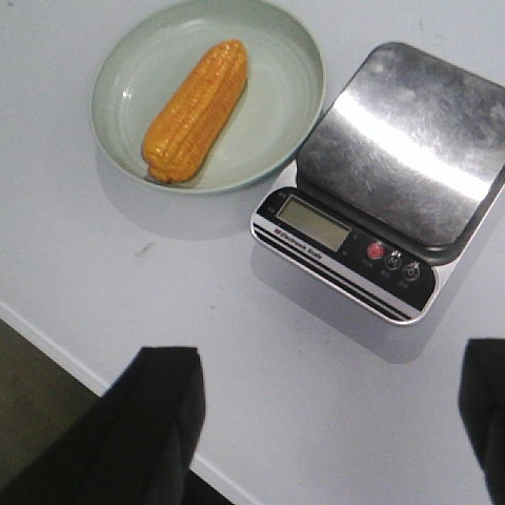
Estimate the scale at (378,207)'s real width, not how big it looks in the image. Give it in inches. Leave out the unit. 5.5
